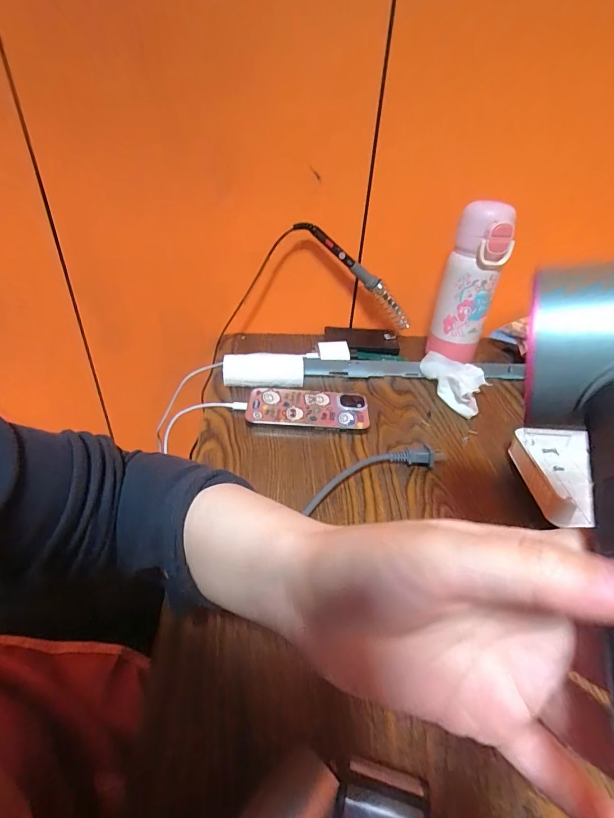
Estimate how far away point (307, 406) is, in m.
0.477
